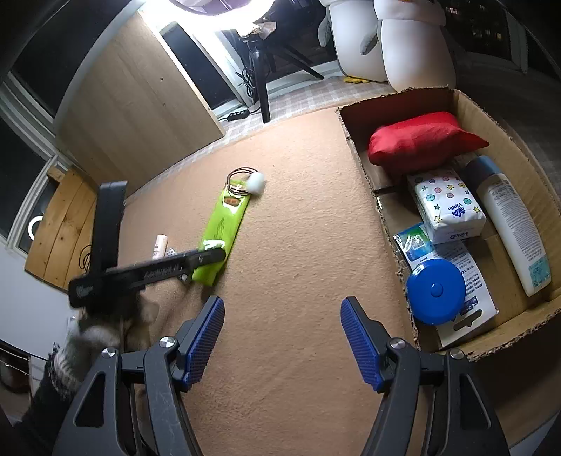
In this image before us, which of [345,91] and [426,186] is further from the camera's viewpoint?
[345,91]

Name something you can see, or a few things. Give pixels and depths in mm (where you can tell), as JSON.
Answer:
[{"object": "tissue pack", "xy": [449, 207], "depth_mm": 131}, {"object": "cardboard box", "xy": [354, 140]}, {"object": "red pouch", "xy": [421, 140], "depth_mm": 142}, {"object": "blue round case", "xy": [437, 291], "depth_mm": 122}, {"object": "white bottle", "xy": [512, 228]}]

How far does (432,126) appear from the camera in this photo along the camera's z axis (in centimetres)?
13.6

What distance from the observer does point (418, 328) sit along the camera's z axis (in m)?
0.137

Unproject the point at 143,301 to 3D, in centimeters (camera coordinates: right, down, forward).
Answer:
(-14.4, 6.1, 18.8)

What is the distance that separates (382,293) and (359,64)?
397 millimetres

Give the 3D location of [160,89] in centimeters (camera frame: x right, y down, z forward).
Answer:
(-26.6, -33.8, 33.2)

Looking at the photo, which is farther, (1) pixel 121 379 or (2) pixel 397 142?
(2) pixel 397 142

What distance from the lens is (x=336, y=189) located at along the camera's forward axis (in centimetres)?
23.6

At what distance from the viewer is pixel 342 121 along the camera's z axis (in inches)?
7.31

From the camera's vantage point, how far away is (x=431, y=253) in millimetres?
148

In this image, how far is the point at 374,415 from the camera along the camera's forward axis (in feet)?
0.402

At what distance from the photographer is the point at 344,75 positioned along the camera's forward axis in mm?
361

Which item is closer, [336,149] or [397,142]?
[397,142]

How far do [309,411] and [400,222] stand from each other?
0.191 m

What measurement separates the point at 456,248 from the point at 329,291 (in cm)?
12.2

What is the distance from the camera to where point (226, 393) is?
0.185m

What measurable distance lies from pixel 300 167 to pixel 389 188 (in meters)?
0.124
